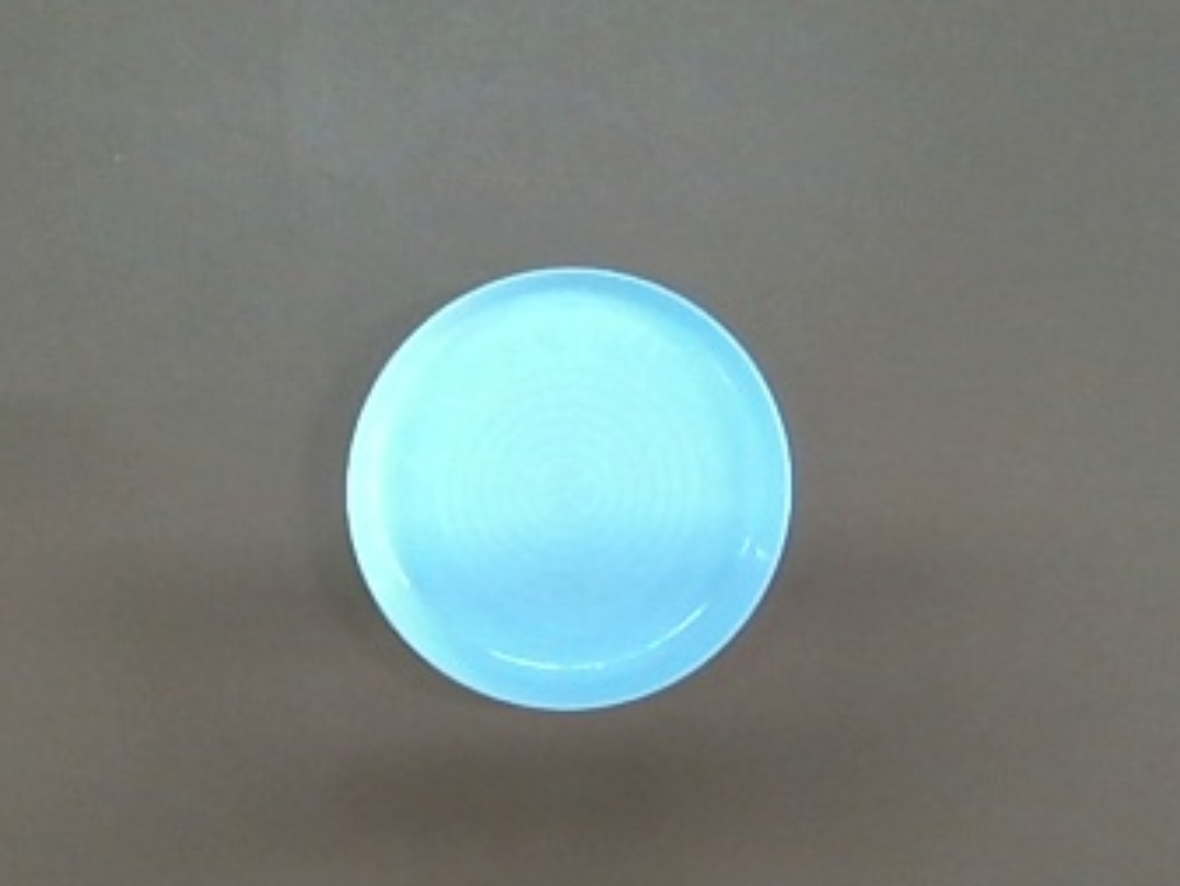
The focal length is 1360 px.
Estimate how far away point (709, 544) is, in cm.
58.2
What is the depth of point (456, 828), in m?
0.617
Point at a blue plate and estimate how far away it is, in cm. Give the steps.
Pixel: (568, 464)
Edge pixels: (348, 490), (789, 490)
Size in pixels = 789 - 348 = 441 px
True size ~ 18.4 cm
Distance from the camera = focal length * true size / size in pixels = 1360 * 18.4 / 441 = 56.7 cm
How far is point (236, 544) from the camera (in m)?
0.582
